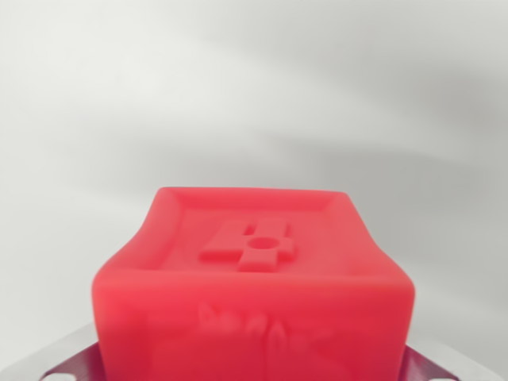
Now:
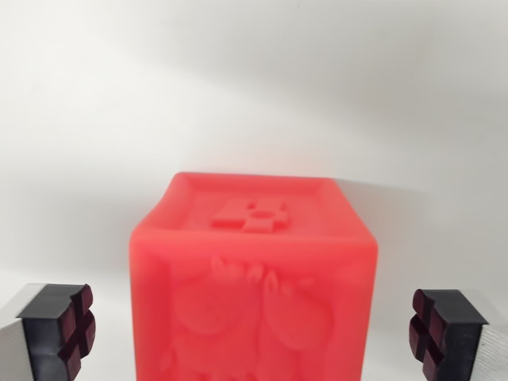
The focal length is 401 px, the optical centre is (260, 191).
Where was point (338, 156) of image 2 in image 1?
[313, 125]
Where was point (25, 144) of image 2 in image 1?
[108, 117]
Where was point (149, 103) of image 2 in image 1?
[190, 90]
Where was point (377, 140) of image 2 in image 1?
[338, 114]
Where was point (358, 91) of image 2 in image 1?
[325, 82]
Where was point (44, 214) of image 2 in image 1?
[118, 164]
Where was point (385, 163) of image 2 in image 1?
[343, 130]
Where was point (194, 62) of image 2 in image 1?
[219, 63]
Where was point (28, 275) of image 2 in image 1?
[105, 207]
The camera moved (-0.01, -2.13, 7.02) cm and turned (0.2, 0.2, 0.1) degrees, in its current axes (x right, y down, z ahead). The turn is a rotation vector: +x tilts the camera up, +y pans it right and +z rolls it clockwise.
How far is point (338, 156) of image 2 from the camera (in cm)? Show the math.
Same point in image 1: (313, 125)
Lens distortion: small
Corrected for the turn = (313, 125) rotated by (-0.2, -0.2, -0.1) degrees = (311, 126)
Disparity in y = 126 - 156 = -30 px
Pixels from centre = 126 - 191 = -65 px
Depth = (focal length * move down - pixels from centre * move ahead) / disparity = (401 * (-2.13) - (-65) * 7.02) / (-30) = (-854.13 - (-456.3)) / (-30) = -397.83 / (-30) = 13.3 cm
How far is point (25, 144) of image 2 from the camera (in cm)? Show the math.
Same point in image 1: (108, 117)
Lens distortion: small
Corrected for the turn = (108, 117) rotated by (-0.2, -0.2, -0.1) degrees = (106, 119)
Disparity in x = 106 - 25 = 81 px
Pixels from centre = 106 - 260 = -154 px
Depth = (focal length * move right - pixels from centre * move ahead) / disparity = (401 * (-0.01) - (-154) * 7.02) / 81 = (-4.01 - (-1081.08)) / 81 = 1077.07 / 81 = 13.3 cm
